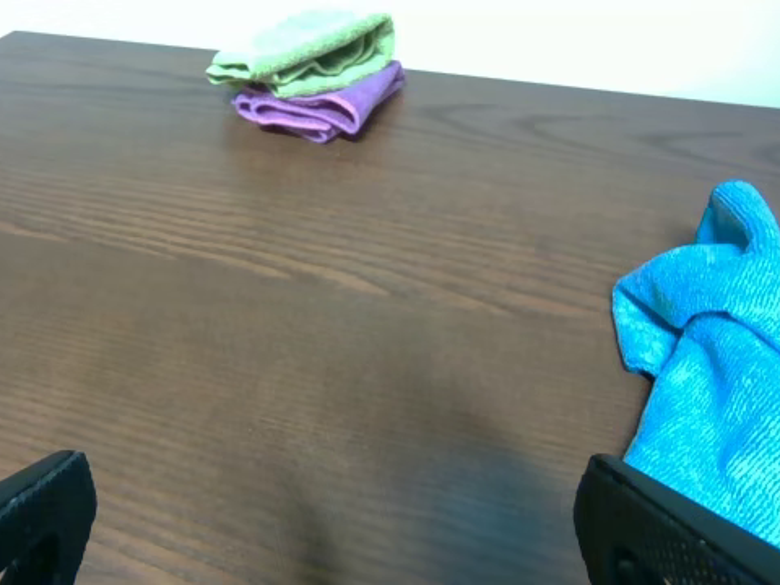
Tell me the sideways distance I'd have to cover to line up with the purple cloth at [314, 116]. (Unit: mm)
Left 14 mm
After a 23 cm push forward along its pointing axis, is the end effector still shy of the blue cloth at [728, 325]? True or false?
False
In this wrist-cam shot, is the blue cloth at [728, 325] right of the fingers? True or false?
True
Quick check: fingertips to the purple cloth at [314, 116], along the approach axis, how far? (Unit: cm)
~39 cm
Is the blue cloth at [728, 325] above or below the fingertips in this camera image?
Above
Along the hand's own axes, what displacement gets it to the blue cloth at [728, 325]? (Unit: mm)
Right 196 mm / down 55 mm / forward 153 mm
